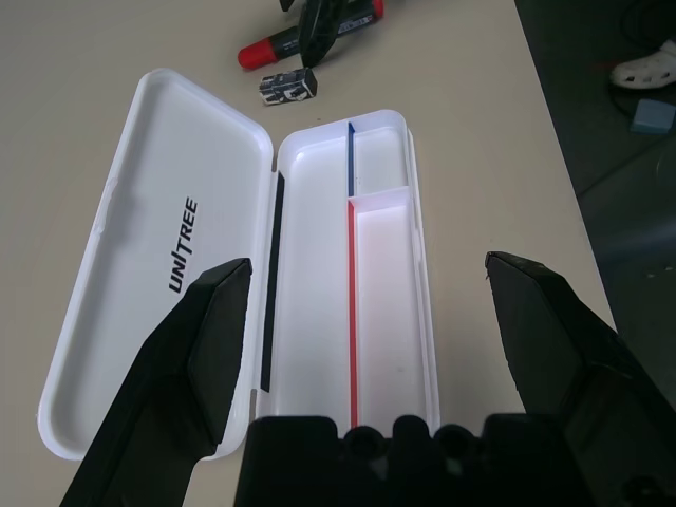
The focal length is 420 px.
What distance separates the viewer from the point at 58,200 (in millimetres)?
354

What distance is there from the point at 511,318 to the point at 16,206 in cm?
42.7

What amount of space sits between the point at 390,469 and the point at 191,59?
42.4 cm

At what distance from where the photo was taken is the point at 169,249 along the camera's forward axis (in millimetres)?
206

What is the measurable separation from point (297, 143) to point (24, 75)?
0.421 metres

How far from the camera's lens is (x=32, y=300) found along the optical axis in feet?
1.006

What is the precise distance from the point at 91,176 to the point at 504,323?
1.201 ft

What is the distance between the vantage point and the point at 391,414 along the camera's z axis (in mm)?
193

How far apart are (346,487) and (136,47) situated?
0.505 meters

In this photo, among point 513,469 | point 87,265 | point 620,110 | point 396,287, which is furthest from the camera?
point 620,110

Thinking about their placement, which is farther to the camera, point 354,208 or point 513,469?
point 354,208

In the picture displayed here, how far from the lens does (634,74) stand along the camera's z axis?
111.5 cm

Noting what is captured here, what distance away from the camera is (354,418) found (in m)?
0.195

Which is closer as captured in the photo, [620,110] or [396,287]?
[396,287]

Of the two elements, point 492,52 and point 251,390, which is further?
point 492,52

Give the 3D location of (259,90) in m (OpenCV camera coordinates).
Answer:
(-0.060, -0.127, 0.318)

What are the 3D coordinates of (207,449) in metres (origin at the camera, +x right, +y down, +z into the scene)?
(-0.029, 0.043, 0.093)

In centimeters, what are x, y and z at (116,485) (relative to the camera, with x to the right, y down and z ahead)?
(-3.4, 3.6, 6.5)

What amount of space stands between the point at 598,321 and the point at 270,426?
0.217ft

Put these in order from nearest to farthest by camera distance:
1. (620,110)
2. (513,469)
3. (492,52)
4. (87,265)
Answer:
(513,469) < (87,265) < (492,52) < (620,110)

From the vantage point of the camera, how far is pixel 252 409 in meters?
0.208

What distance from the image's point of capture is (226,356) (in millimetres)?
103

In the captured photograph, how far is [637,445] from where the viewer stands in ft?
0.214
